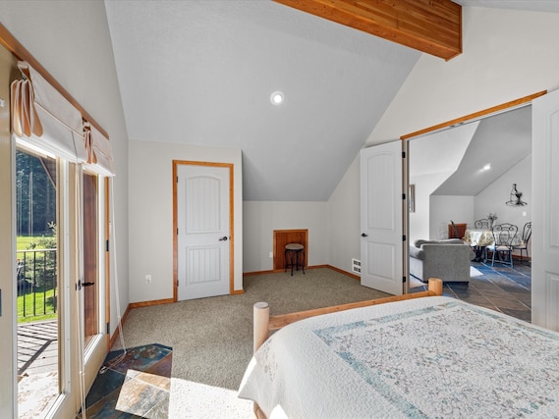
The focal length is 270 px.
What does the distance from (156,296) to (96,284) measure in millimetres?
1367

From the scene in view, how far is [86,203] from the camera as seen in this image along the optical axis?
2.16 meters

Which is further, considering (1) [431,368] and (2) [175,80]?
(2) [175,80]

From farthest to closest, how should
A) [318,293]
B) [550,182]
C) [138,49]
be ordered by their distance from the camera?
[318,293] → [138,49] → [550,182]

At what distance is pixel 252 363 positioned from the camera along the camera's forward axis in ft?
4.91

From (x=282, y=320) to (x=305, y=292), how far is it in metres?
2.56

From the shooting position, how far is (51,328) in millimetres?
1523

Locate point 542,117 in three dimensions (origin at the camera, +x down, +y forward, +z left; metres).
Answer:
(-0.77, 2.22, -2.19)

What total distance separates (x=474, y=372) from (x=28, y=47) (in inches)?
95.5

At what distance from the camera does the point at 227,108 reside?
3493mm

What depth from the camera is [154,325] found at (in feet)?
9.99

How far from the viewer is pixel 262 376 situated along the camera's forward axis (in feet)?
4.52

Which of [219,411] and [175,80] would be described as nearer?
[219,411]

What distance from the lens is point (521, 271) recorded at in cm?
517

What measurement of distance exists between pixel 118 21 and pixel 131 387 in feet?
10.5

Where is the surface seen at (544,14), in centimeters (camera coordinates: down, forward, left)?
(-166, 227, -225)

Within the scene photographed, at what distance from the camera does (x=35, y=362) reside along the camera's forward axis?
1391 mm

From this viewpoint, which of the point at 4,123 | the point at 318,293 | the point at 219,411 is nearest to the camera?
the point at 4,123

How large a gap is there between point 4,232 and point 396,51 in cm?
397

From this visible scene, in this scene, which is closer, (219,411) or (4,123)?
(4,123)

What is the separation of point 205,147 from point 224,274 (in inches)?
75.0

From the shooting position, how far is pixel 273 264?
5301 mm

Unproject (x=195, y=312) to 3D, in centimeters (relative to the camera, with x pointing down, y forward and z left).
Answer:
(131, 341, 106)
